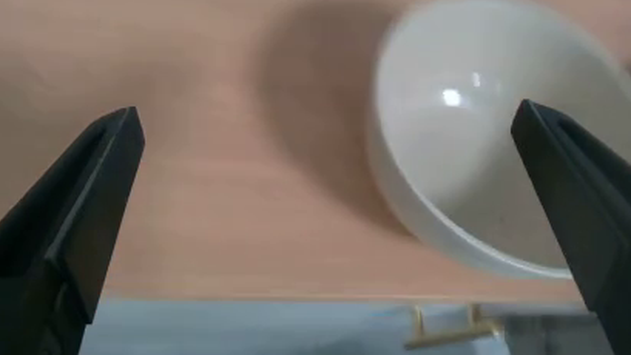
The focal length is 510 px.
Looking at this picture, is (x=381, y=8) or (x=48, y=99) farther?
(x=381, y=8)

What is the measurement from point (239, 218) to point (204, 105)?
6.3 cm

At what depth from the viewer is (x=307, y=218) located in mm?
244

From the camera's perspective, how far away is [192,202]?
0.758ft

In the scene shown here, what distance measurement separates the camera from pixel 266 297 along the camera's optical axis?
0.223 m

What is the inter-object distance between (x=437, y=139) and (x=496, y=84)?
4.4cm

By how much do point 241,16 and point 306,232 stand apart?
13.6cm

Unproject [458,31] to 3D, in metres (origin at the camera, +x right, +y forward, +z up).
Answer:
(0.072, 0.251, 0.074)

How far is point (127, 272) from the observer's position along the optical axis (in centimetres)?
21.0

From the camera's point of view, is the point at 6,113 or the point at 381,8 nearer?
the point at 6,113

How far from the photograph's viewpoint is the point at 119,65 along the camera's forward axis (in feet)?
0.824

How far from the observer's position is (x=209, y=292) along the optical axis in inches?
8.52

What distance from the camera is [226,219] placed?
23.2 cm

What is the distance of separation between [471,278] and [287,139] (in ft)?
0.377

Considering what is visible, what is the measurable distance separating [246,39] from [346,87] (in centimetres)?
6.4

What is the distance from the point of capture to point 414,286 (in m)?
0.245

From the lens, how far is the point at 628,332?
0.287ft

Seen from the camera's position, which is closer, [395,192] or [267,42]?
[395,192]

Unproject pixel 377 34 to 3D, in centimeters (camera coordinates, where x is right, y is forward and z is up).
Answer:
(3.8, 31.1, 9.0)

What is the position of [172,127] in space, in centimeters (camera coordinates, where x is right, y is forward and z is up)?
(-7.1, 24.4, 2.5)

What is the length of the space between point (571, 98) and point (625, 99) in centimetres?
2.5
